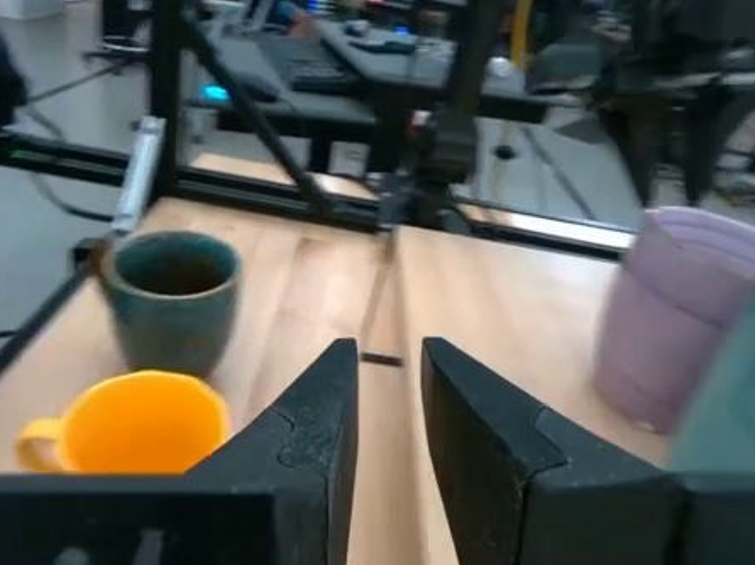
### To tap the ribbed lavender mug seen at (x=698, y=259) on the edge farthest from the gripper, which edge should the gripper aim for, left or right as seen by the camera?
Right

### To crop the ribbed lavender mug seen at (x=698, y=259) out of this picture while leaving the blue mug seen at (x=168, y=274) in, which edge, right or left, should the crop come from?
Right

### Would the blue mug seen at (x=168, y=274) be on the right or left hand side of a person looking over the camera's shoulder?
Left

